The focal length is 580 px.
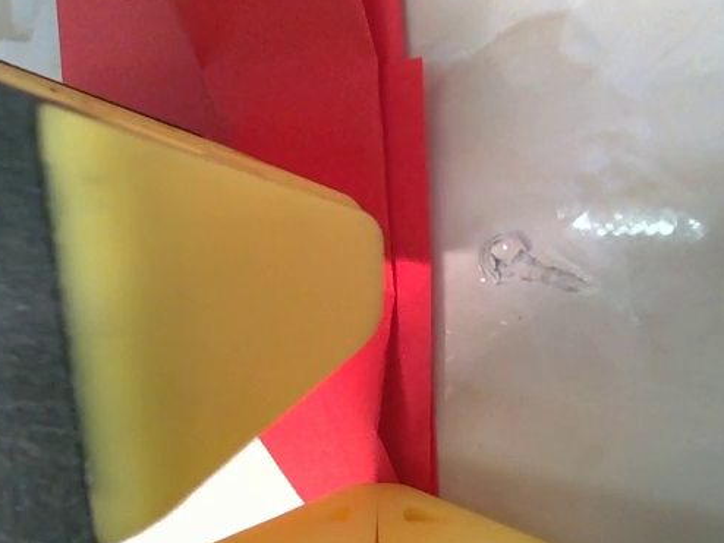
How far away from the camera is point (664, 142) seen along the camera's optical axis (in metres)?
0.064

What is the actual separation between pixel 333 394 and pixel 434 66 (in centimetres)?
5.2

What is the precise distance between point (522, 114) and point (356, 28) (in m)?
0.030

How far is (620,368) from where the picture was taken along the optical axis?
69mm

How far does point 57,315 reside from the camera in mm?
41

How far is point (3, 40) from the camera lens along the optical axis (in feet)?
0.505

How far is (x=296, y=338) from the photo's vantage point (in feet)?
0.203

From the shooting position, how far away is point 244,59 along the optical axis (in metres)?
0.103

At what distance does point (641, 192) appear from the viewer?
0.217 feet

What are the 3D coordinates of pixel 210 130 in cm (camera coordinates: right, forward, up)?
(-2.8, 10.9, 2.6)

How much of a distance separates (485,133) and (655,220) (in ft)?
0.079

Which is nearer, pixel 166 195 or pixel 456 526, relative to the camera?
pixel 166 195

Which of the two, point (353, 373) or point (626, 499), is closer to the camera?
point (626, 499)

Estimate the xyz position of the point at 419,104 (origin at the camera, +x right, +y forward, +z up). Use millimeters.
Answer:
(8, 82, 23)

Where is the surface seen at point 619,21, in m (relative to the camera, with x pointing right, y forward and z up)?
(0.030, 0.066, 0.029)

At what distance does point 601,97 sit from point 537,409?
0.132 feet

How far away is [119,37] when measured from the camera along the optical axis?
123 mm

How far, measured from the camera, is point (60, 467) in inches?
1.63

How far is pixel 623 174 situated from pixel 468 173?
0.066 feet

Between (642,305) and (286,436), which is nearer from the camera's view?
(642,305)

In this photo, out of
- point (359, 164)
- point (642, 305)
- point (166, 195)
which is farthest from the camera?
point (359, 164)

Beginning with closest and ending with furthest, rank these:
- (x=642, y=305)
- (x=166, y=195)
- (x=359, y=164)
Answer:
(x=166, y=195) → (x=642, y=305) → (x=359, y=164)

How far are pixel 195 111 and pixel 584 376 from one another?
0.276 feet
